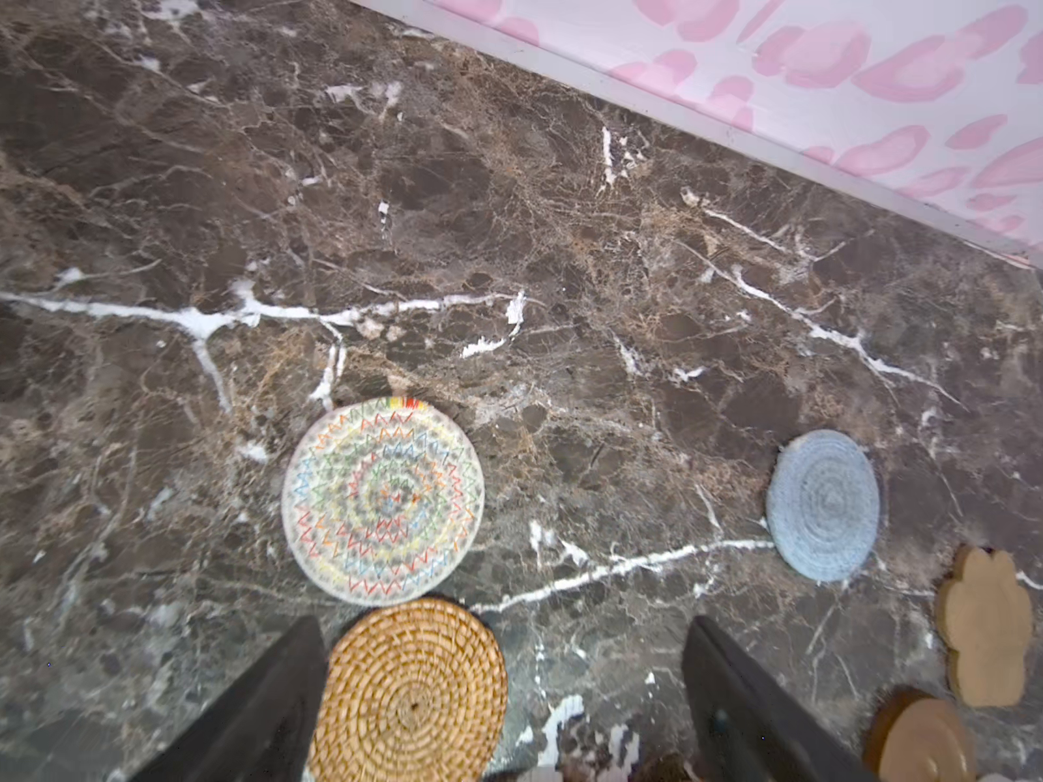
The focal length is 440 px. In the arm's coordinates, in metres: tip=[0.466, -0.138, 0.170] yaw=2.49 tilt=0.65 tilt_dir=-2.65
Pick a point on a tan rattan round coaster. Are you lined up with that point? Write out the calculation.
Tan rattan round coaster: at (410, 718)
Going straight down, the gripper lands at: (410, 523)
Offset right in the picture ≈ 0.003 m
Offset up in the picture ≈ -0.096 m
Picture right, in the arm's axes = (cos(yaw), sin(yaw)) = (cos(2.49), sin(2.49)) = (-0.795, 0.606)
Picture up, in the arm's axes = (-sin(yaw), cos(yaw)) = (-0.606, -0.795)
Move = offset right × picture right + offset up × picture up = 0.003 × (-0.795, 0.606) + (-0.096) × (-0.606, -0.795) = (0.056, 0.078) m
Target = tip + move = (0.466, -0.138) + (0.056, 0.078) = (0.522, -0.060) m
Length of the move = √(0.056² + 0.078²) = 0.096 m
Lined up (within 0.02 m)? 0.096 ≥ 0.02, so no
